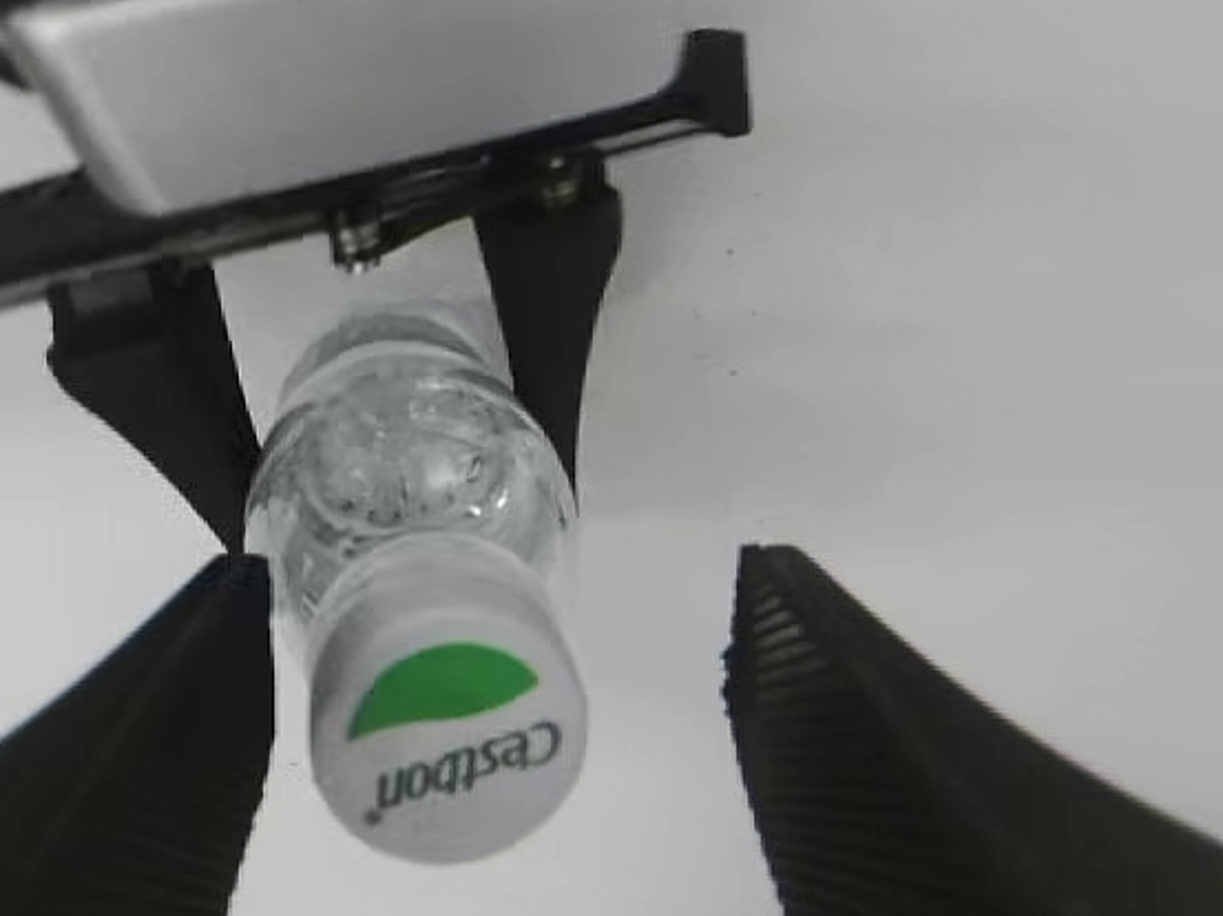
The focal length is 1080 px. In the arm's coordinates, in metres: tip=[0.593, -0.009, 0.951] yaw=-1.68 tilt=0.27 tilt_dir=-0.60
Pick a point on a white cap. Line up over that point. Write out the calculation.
White cap: pixel (450, 711)
Spot straight below the gripper: (510, 634)
Gap right in the picture: about -0.007 m
Gap up in the picture: about -0.007 m
Picture right, in the arm's axes = (cos(yaw), sin(yaw)) = (cos(-1.68), sin(-1.68)) = (-0.109, -0.994)
Picture up, in the arm's axes = (-sin(yaw), cos(yaw)) = (0.994, -0.109)
Move = gap right * picture right + gap up * picture up = -0.007 * (-0.109, -0.994) + (-0.007) * (0.994, -0.109) = (-0.006, 0.008) m
Target = tip + move = (0.593, -0.009) + (-0.006, 0.008) = (0.587, -0.001) m
Distance to move = sqrt((-0.006)^2 + 0.008^2) = 0.010 m
Lined up already (within 0.02 m)? 0.010 < 0.02, so yes
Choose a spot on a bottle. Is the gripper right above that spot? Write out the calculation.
Bottle: pixel (410, 514)
Spot straight below the gripper: (510, 634)
Gap right in the picture: about -0.009 m
Gap up in the picture: about 0.003 m
Picture right, in the arm's axes = (cos(yaw), sin(yaw)) = (cos(-1.68), sin(-1.68)) = (-0.109, -0.994)
Picture up, in the arm's axes = (-sin(yaw), cos(yaw)) = (0.994, -0.109)
Move = gap right * picture right + gap up * picture up = -0.009 * (-0.109, -0.994) + 0.003 * (0.994, -0.109) = (0.004, 0.009) m
Target = tip + move = (0.593, -0.009) + (0.004, 0.009) = (0.597, 0.000) m
Distance to move = sqrt(0.004^2 + 0.009^2) = 0.010 m
Lined up (within 0.02 m)? 0.010 < 0.02, so yes
